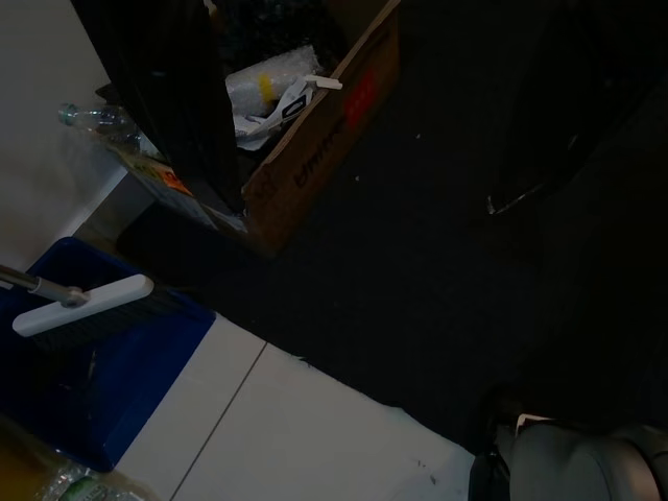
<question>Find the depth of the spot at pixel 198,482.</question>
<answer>56.8 centimeters.</answer>
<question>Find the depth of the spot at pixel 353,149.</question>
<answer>79.8 centimeters.</answer>
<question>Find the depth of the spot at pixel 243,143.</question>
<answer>64.4 centimeters.</answer>
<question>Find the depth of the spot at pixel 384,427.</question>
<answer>56.3 centimeters.</answer>
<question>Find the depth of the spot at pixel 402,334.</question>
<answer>62.2 centimeters.</answer>
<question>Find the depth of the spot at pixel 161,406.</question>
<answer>62.5 centimeters.</answer>
